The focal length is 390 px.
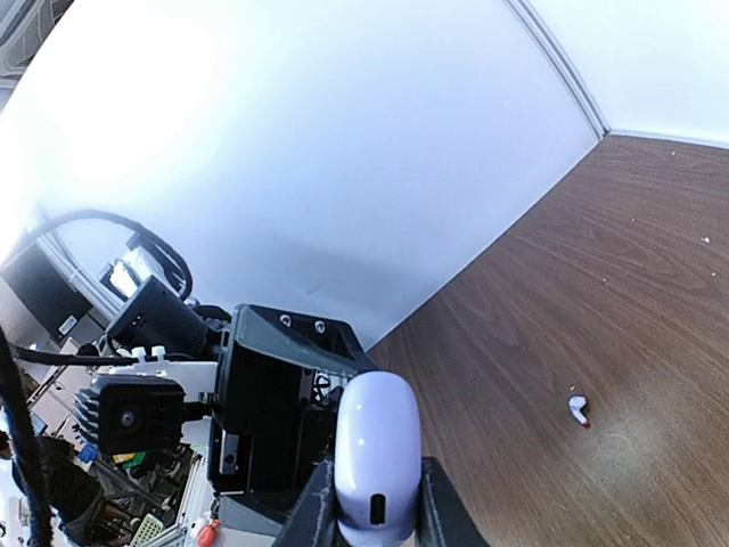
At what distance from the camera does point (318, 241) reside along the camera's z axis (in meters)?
0.69

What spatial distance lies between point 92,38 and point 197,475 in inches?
40.35

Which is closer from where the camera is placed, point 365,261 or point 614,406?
point 614,406

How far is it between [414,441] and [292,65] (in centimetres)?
65.5

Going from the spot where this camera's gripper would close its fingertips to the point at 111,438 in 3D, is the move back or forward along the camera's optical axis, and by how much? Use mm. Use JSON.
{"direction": "forward", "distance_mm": 40}

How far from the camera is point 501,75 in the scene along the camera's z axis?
0.64m

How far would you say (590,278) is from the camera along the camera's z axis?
0.44 metres

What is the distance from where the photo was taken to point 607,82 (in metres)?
0.56

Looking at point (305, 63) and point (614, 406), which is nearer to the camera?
point (614, 406)

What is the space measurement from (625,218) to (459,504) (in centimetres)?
53.3

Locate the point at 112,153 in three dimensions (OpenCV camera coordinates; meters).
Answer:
(-0.480, -0.219, 0.586)

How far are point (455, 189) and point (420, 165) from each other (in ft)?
0.26

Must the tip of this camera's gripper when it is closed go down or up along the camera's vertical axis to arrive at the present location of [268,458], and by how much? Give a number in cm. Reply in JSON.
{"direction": "down", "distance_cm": 5.2}

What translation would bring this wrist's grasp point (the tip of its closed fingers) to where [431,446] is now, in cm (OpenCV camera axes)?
(7.3, 16.0, 34.6)

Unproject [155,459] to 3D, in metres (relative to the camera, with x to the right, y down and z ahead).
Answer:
(-1.981, 1.739, 2.897)

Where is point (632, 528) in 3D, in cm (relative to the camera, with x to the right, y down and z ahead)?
(20.5, 20.1, 20.6)

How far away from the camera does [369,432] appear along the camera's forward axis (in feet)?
0.26

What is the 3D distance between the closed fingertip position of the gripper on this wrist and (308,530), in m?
0.04

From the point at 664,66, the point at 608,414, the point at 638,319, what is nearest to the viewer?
the point at 608,414

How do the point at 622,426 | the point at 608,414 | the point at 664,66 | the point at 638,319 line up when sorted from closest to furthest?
1. the point at 622,426
2. the point at 608,414
3. the point at 638,319
4. the point at 664,66

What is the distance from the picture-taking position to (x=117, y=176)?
60.2 cm

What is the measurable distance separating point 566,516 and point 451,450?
170 millimetres

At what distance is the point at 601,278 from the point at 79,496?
308.2 cm

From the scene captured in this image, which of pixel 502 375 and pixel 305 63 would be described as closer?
pixel 502 375

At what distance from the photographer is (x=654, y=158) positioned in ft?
1.59

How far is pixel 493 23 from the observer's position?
602 mm

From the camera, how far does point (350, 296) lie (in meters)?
0.74
